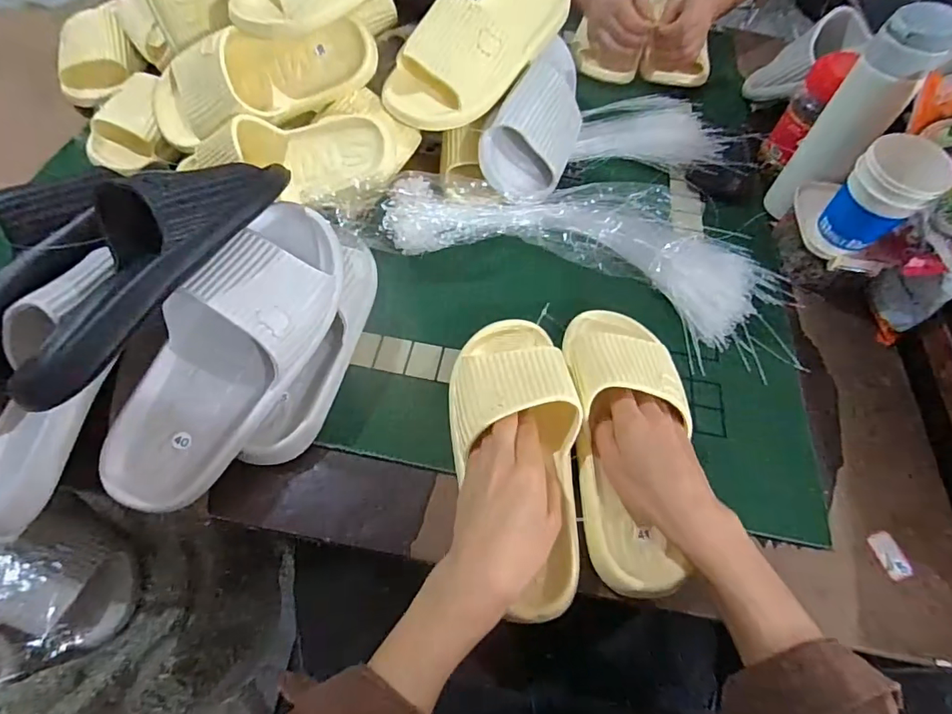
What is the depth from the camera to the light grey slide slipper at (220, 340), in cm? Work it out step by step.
Edge pixels: (318, 213), (115, 499)
True span parallel to the image plane ≈ 27.4 cm
Apparent span = sqrt((318 - 115)^2 + (499 - 213)^2) = 351 px
Focal length ≈ 500 px
Depth = focal length * true span / apparent span = 500 * 27.4 / 351 = 39.0 cm
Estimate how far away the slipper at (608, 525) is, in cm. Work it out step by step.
Edge pixels: (619, 313), (651, 598)
True span parallel to the image plane ≈ 24.6 cm
Apparent span = sqrt((651 - 619)^2 + (598 - 313)^2) = 287 px
Depth = focal length * true span / apparent span = 500 * 24.6 / 287 = 42.9 cm
